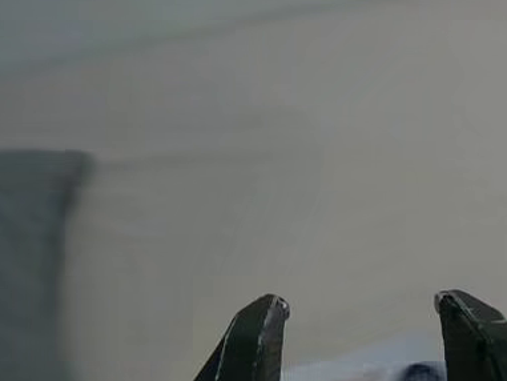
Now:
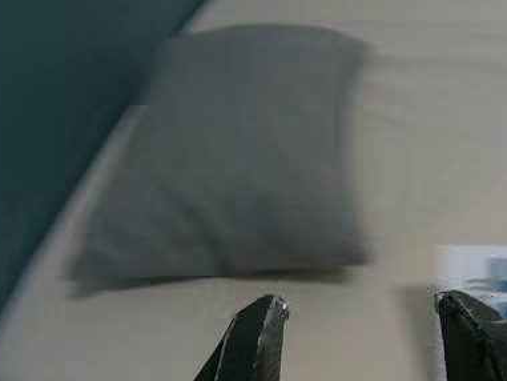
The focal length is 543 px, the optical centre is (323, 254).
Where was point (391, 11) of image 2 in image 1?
[113, 107]
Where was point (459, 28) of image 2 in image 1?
[187, 114]
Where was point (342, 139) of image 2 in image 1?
[42, 288]
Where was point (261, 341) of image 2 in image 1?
on the gripper
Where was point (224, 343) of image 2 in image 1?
on the gripper
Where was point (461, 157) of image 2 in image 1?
[193, 266]
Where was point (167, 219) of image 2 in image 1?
out of view
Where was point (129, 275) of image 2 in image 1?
out of view
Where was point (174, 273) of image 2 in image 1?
out of view
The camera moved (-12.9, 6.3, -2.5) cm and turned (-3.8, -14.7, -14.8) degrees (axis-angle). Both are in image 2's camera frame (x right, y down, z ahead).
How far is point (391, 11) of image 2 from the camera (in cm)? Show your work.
Match in image 1: (113, 107)
Lens distortion: small
Without the rotation = (113, 107) rotated by (3.8, 14.7, 14.8) degrees = (304, 47)
Disparity in x = 304 − 391 = -87 px
Pixels from centre = 304 − 323 = -19 px
Depth = (focal length × move right − pixels from centre × move ahead) / disparity = (543 × (-12.9) − (-19) × (-2.5)) / (-87) = (-7004.7 − 47.5) / (-87) = -7052.2 / (-87) = 81.1 cm
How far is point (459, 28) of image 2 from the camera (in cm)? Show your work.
Match in image 1: (187, 114)
Lens distortion: small
Without the rotation = (187, 114) rotated by (3.8, 14.7, 14.8) degrees = (371, 66)
Disparity in x = 371 − 459 = -88 px
Pixels from centre = 371 − 323 = 48 px
Depth = (focal length × move right − pixels from centre × move ahead) / disparity = (543 × (-12.9) − 48 × (-2.5)) / (-88) = (-7004.7 − (-120)) / (-88) = -6884.7 / (-88) = 78.2 cm
